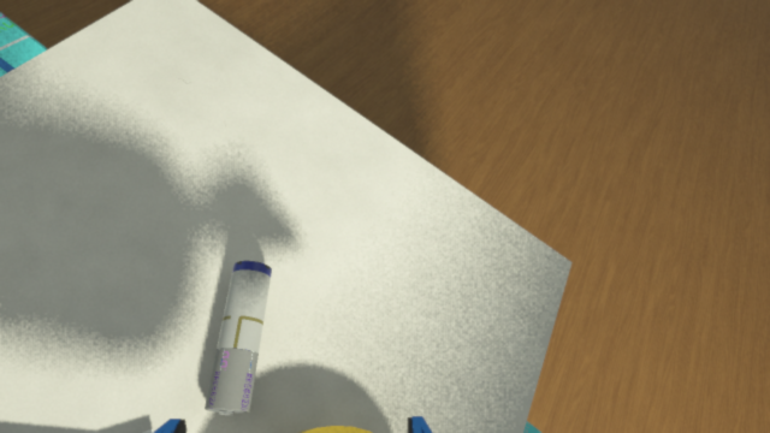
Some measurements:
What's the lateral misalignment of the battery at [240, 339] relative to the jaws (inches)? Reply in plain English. I need to move sideways to line up with the battery at [240, 339], and the move is 1.3in to the left.
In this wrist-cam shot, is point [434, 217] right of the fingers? yes
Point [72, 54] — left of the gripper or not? yes
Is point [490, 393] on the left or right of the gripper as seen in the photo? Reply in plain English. In this image, point [490, 393] sits on the gripper's right.
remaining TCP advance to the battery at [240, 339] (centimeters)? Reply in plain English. The fingertips would come level with the battery at [240, 339] after a forward move of 4.9cm.
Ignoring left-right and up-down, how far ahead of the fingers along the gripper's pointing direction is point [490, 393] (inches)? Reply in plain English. Point [490, 393] lies ahead of the gripper tips, along the gripper axis, by 3.2in.
